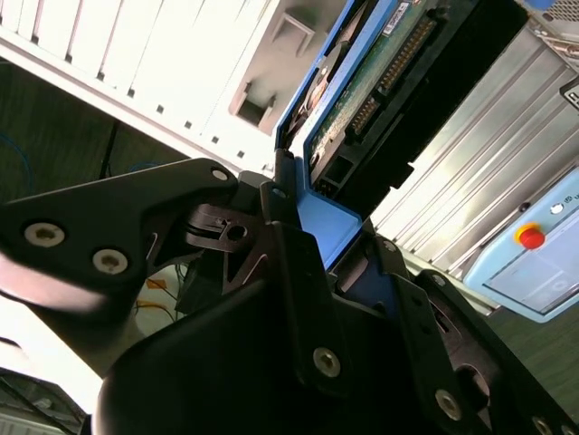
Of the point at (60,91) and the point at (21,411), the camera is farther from the point at (60,91).
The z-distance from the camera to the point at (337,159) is 13.0 cm.
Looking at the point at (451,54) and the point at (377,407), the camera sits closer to the point at (377,407).
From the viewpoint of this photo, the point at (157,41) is 42.3 cm away.
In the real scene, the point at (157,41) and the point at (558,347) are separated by 249.7 cm, point to point.
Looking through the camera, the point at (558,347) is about 200.3 cm away.
